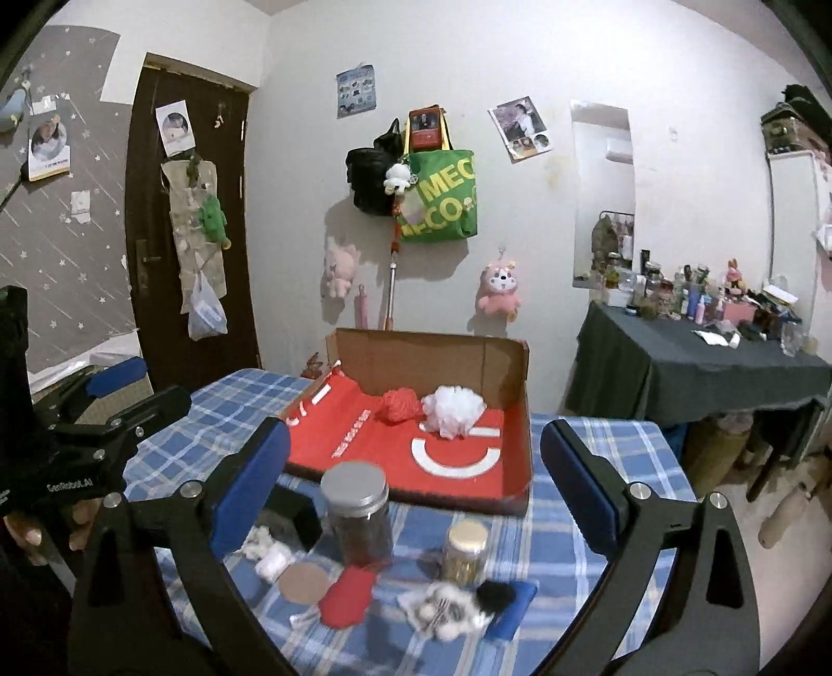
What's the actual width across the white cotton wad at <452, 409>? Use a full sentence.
Width-wise, the white cotton wad at <452, 409> comes in at 8 cm.
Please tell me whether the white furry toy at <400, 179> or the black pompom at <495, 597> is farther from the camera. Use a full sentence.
Of the white furry toy at <400, 179> and the black pompom at <495, 597>, the one sitting further away is the white furry toy.
